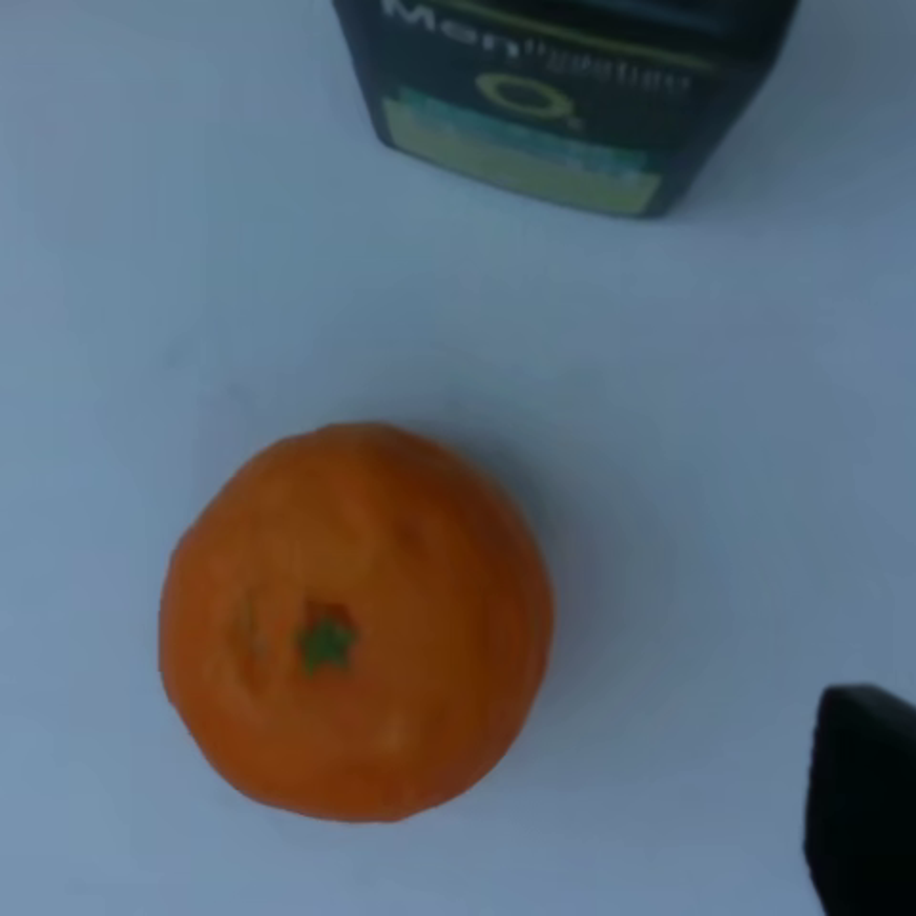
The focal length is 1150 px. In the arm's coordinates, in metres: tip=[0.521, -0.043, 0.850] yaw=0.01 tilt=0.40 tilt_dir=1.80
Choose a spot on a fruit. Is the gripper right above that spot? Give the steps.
Fruit: at (357, 615)
Spot straight below the gripper: (376, 659)
Offset right in the picture ≈ -0.003 m
Offset up in the picture ≈ 0.007 m
Picture right, in the arm's axes = (cos(yaw), sin(yaw)) = (cos(0.01), sin(0.01)) = (1.000, 0.010)
Picture up, in the arm's axes = (-sin(yaw), cos(yaw)) = (-0.010, 1.000)
Move = offset right × picture right + offset up × picture up = -0.003 × (1.000, 0.010) + 0.007 × (-0.010, 1.000) = (-0.003, 0.007) m
New position = tip + move = (0.521, -0.043) + (-0.003, 0.007) = (0.518, -0.036) m
Length of the move = √((-0.003)² + 0.007²) = 0.008 m
Lined up (within 0.02 m)? 0.008 < 0.02, so yes
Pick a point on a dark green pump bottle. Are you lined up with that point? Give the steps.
Dark green pump bottle: at (577, 104)
Spot straight below the gripper: (376, 659)
Offset right in the picture ≈ 0.031 m
Offset up in the picture ≈ 0.085 m
Picture right, in the arm's axes = (cos(yaw), sin(yaw)) = (cos(0.01), sin(0.01)) = (1.000, 0.010)
Picture up, in the arm's axes = (-sin(yaw), cos(yaw)) = (-0.010, 1.000)
Move = offset right × picture right + offset up × picture up = 0.031 × (1.000, 0.010) + 0.085 × (-0.010, 1.000) = (0.030, 0.085) m
New position = tip + move = (0.521, -0.043) + (0.030, 0.085) = (0.551, 0.042) m
Length of the move = √(0.030² + 0.085²) = 0.090 m
Lined up (within 0.02 m)? 0.090 ≥ 0.02, so no
